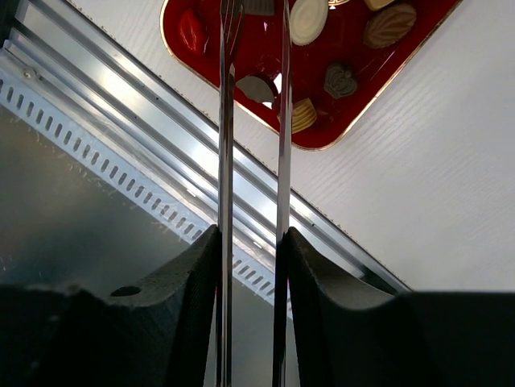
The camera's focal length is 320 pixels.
[request] How much reach is still needed along the approach axis to get level with the chocolate near column 340, row 84? In mm, please. A rough figure will do. Format: JSON
[reply] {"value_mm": 131}
[request] Measured only along the gripper's pointing direction, how far away from the fingertips is the red compartment box near column 339, row 44? In mm, please. A rough figure will do. Format: JSON
[reply] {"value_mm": 155}
[request] Check whether the end effector's approach axis comes within 30 mm of the chocolate near column 340, row 84. Format: JSON
[reply] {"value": false}
